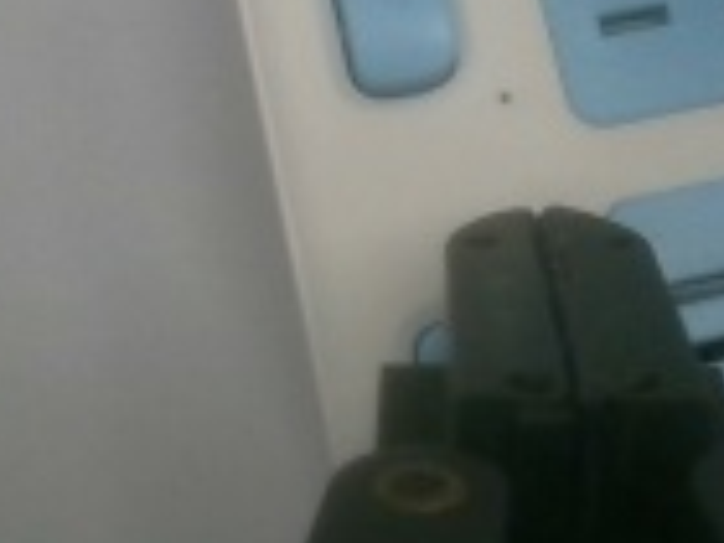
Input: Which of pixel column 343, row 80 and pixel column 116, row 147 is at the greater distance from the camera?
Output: Probably pixel column 116, row 147.
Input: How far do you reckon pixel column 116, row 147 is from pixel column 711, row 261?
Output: Estimated: 3.0 inches.
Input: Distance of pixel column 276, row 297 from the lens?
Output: I'd say 5.6 inches.
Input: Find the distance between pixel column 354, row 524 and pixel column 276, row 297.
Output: Best guess: 3.0 inches.
